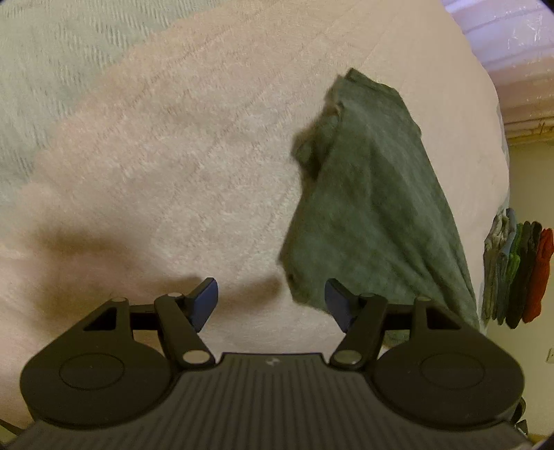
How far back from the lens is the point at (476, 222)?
about 490 mm
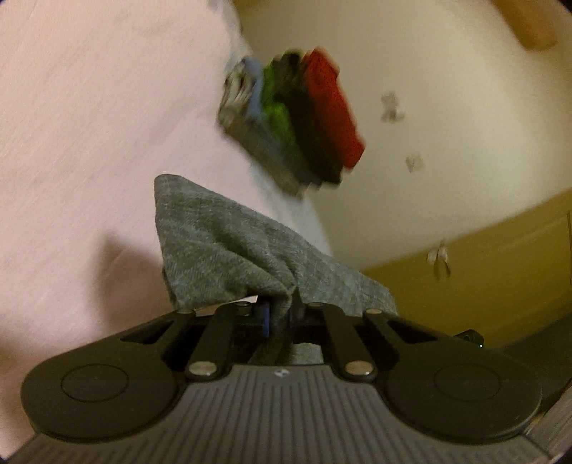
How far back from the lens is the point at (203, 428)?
about 41 mm
